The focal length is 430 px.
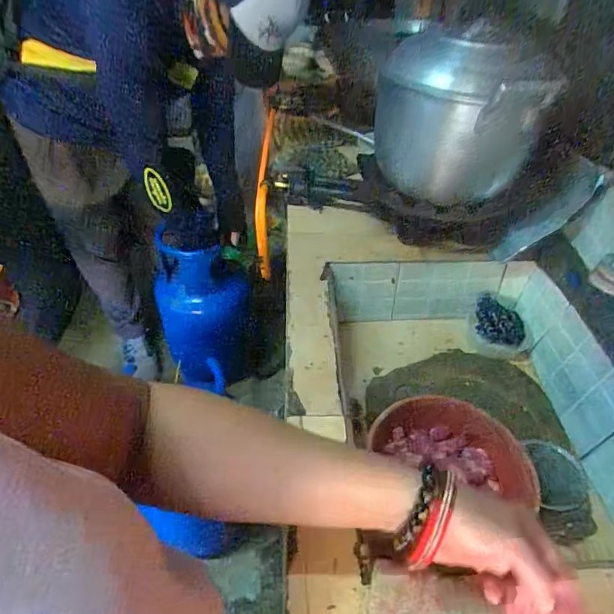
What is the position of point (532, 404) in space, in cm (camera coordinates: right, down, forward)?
(37.9, 16.4, 72.4)

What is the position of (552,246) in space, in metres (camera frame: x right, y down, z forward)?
(0.426, -0.104, 0.746)

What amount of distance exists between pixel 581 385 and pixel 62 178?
124.1cm

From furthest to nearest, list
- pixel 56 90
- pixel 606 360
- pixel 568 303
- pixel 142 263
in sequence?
pixel 142 263 > pixel 56 90 > pixel 568 303 > pixel 606 360

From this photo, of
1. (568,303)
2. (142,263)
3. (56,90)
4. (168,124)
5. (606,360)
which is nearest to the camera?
(606,360)

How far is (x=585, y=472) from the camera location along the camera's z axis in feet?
2.08

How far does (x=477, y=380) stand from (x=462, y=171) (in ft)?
1.16

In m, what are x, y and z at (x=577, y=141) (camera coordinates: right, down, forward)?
(0.405, -0.247, 0.645)

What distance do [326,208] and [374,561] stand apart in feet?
2.16

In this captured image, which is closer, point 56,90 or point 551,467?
point 551,467

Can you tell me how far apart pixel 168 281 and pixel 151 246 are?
0.349 feet

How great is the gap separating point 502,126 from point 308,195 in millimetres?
395

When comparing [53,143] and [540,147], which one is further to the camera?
[53,143]

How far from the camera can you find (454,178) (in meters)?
0.70

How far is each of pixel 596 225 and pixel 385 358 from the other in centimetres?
40.9

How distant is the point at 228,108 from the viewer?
3.979 feet

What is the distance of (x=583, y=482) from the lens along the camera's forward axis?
2.044 ft

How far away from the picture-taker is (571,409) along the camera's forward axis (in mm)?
685

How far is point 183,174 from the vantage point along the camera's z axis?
1642 mm

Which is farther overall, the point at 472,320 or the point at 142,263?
the point at 142,263

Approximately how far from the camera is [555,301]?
74.4cm

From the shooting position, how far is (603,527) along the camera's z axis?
23.50 inches

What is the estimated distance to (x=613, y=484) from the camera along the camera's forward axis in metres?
0.60
